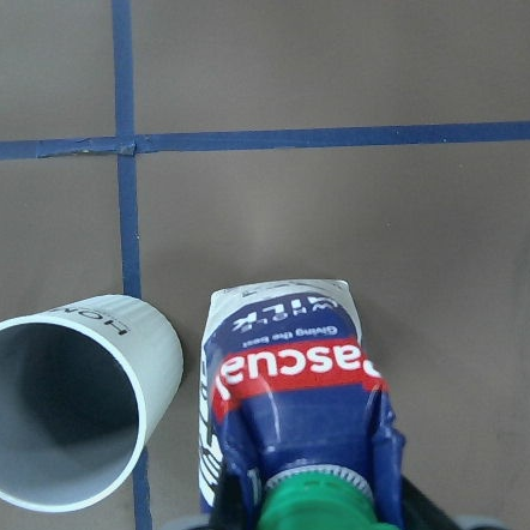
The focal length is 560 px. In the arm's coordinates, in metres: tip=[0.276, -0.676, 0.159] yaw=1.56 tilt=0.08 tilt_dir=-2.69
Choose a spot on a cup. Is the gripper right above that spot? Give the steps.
Cup: at (54, 401)
Where the gripper would land: (309, 488)
Gap right in the image: about -0.136 m
Gap up in the image: about -0.006 m (as if seen from straight overhead; perspective puts the point's pixel above the landing spot)
Image right, in the arm's axes = (cos(yaw), sin(yaw)) = (cos(1.56), sin(1.56)) = (0.011, 1.000)
Image up, in the arm's axes = (-sin(yaw), cos(yaw)) = (-1.000, 0.011)
Move = gap right * image right + gap up * image up = -0.136 * (0.011, 1.000) + (-0.006) * (-1.000, 0.011) = (0.005, -0.136) m
Target = tip + move = (0.276, -0.676) + (0.005, -0.136) = (0.281, -0.812) m
Length of the move = sqrt(0.005^2 + (-0.136)^2) = 0.136 m
Lined up (within 0.02 m)? 0.136 >= 0.02, so no
